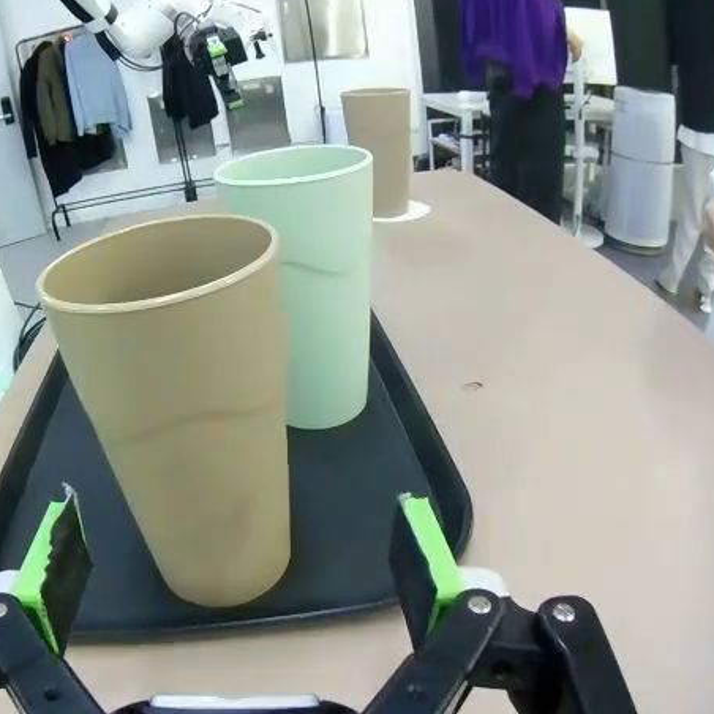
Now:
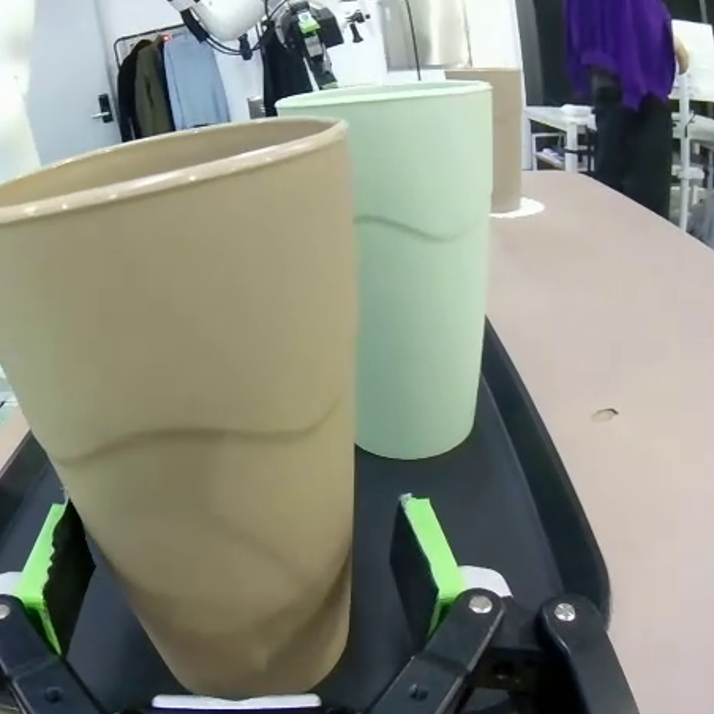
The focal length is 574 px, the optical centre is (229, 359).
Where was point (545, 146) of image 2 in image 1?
[441, 131]
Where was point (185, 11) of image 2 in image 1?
[100, 33]
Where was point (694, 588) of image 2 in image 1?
[542, 508]
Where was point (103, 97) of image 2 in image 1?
[5, 99]
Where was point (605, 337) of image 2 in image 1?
[476, 326]
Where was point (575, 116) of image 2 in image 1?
[471, 102]
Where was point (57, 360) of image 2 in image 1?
[132, 384]
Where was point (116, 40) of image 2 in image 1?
[17, 42]
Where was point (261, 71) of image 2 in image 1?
[161, 68]
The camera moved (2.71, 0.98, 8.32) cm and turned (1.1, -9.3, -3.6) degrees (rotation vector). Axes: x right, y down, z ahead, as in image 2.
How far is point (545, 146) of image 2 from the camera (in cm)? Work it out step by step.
Match in image 1: (441, 131)
Lens distortion: too large to triangulate
Estimated depth ≈ 283.1 cm
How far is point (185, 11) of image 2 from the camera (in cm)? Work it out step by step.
Match in image 1: (100, 33)
Lens distortion: too large to triangulate
Estimated depth ≈ 81.5 cm
